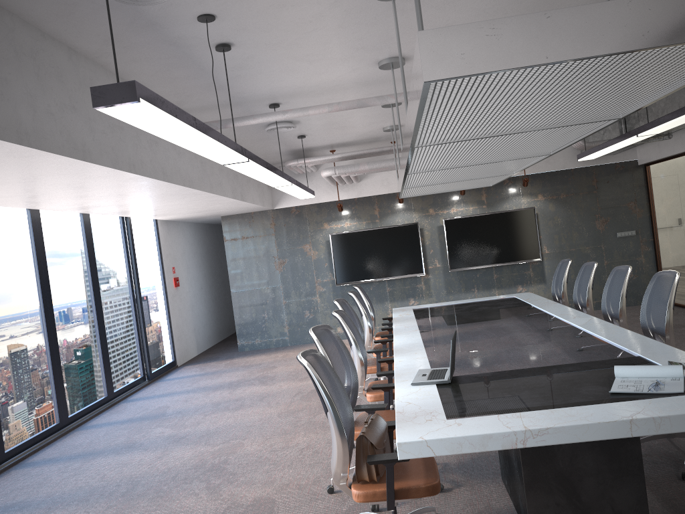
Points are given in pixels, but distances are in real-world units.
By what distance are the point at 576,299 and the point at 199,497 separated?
4.75m

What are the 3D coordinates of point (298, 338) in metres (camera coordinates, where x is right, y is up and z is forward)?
(-0.82, -1.50, 10.95)

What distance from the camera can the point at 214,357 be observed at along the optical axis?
423 inches

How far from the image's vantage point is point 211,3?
3.77m

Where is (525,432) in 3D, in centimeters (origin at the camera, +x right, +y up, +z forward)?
(86, -83, 280)

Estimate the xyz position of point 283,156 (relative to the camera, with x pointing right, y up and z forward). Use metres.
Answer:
(-1.00, 1.72, 10.17)

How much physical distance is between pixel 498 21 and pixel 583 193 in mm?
9018

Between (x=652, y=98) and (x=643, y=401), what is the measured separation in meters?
1.66

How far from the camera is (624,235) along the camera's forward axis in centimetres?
1039

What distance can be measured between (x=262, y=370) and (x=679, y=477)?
6212 millimetres

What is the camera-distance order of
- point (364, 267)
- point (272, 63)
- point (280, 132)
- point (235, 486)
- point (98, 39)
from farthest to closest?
point (364, 267) > point (280, 132) > point (272, 63) > point (235, 486) > point (98, 39)

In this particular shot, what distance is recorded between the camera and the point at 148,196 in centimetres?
662

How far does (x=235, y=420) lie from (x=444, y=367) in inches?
120

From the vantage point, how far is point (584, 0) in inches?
180

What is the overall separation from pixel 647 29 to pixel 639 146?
29.8 ft

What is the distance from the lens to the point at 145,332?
9.19 metres

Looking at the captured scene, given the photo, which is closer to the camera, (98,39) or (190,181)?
(98,39)

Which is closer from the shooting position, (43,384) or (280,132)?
(43,384)

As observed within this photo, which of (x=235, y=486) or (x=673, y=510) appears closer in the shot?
(x=673, y=510)

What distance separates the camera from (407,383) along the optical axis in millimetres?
3974

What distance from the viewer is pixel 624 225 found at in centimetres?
1041

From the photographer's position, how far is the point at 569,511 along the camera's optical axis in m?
3.16

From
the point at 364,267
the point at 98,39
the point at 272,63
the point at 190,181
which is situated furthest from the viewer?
the point at 364,267
